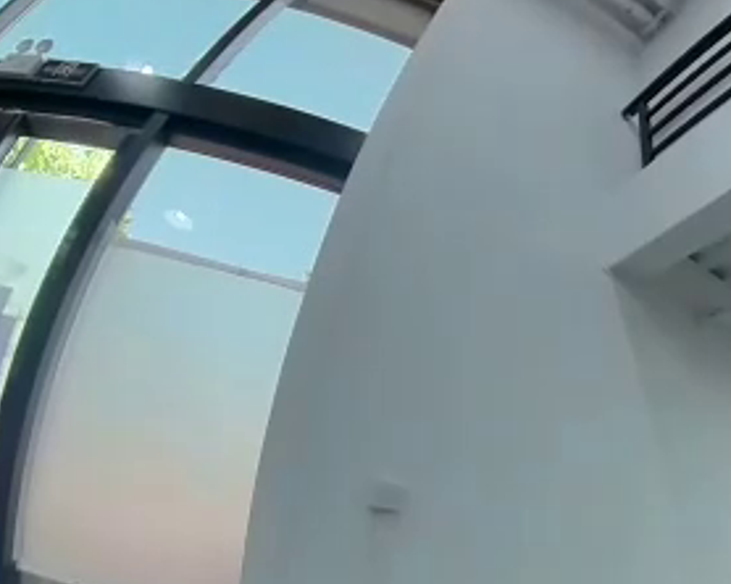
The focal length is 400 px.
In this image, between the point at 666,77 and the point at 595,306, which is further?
the point at 666,77

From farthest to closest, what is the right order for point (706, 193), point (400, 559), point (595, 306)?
point (595, 306), point (706, 193), point (400, 559)

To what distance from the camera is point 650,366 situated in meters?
1.44

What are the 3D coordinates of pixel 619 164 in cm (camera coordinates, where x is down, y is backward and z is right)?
(-80.4, -196.4, 132.2)

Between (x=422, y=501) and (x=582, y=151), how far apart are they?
6.199ft

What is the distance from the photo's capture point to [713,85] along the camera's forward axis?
1.49 meters

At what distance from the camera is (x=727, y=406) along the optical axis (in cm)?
144.9

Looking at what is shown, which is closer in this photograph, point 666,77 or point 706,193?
point 706,193

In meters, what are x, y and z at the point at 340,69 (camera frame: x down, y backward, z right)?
(-1.149, -2.157, -0.184)

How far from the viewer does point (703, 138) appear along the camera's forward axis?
4.066ft

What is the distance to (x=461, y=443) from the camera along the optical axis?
1173 mm

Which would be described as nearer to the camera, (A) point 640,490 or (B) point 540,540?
(B) point 540,540

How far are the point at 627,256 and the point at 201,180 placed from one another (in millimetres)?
1860

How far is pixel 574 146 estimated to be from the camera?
6.286 ft

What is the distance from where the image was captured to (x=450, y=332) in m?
1.34

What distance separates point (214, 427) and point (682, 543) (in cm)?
195.6

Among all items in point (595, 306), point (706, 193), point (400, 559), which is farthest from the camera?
point (595, 306)

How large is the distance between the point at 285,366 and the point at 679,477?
1674mm

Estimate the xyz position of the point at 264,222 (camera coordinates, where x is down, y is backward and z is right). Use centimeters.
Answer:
(-29.1, -179.8, -42.0)

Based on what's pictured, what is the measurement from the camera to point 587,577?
0.99m

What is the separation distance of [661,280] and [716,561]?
1.49 m

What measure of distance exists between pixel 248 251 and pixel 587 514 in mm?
1674

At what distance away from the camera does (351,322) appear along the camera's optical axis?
51.07 inches
